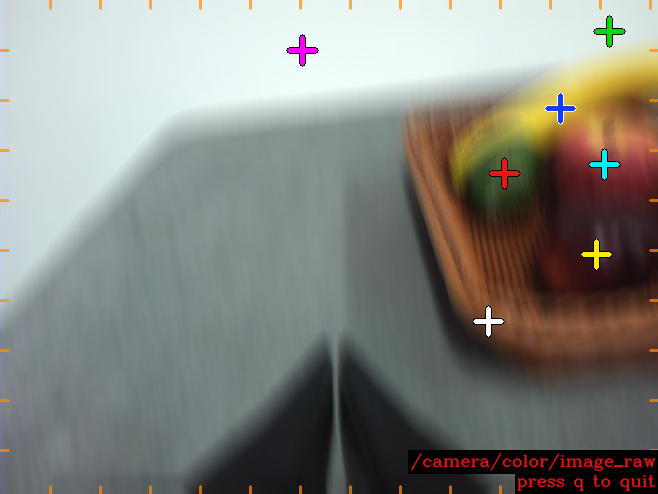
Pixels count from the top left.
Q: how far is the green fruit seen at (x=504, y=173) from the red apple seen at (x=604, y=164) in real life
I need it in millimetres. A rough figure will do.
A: About 61 mm.
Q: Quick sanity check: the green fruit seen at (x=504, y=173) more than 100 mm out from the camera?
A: Yes.
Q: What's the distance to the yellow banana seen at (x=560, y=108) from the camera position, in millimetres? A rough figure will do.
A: About 377 mm.
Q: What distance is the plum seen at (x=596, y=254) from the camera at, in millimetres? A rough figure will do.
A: About 240 mm.
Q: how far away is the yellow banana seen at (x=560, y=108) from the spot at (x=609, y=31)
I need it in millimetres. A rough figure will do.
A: About 367 mm.
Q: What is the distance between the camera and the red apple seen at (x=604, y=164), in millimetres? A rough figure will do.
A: About 298 mm.
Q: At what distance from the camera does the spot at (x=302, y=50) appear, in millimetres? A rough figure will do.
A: About 651 mm.
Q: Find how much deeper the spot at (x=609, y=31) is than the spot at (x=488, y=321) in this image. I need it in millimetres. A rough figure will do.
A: About 424 mm.
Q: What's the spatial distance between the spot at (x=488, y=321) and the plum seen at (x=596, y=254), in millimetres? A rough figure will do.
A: About 77 mm.
